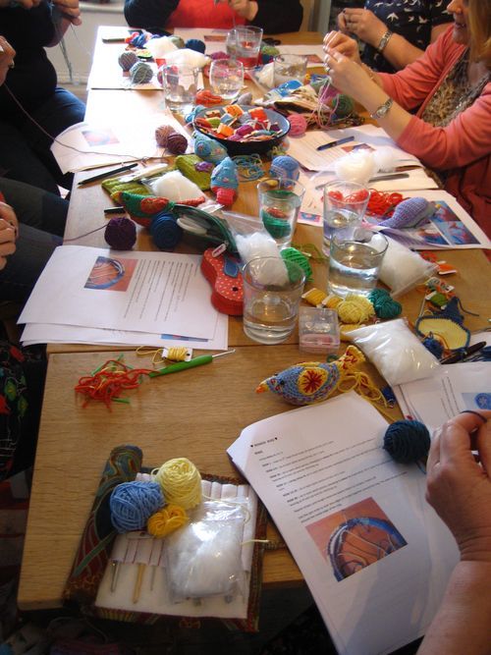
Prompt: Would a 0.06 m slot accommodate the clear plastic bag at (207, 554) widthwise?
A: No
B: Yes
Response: A

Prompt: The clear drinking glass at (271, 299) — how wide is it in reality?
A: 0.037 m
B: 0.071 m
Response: B

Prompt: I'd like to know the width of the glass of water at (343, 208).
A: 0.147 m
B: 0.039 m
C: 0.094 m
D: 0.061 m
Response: D

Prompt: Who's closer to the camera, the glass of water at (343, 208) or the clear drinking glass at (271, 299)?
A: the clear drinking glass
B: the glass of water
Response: A

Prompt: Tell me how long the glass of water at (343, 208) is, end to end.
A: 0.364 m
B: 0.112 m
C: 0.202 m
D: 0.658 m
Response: B

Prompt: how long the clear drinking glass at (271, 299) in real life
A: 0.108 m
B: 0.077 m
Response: A

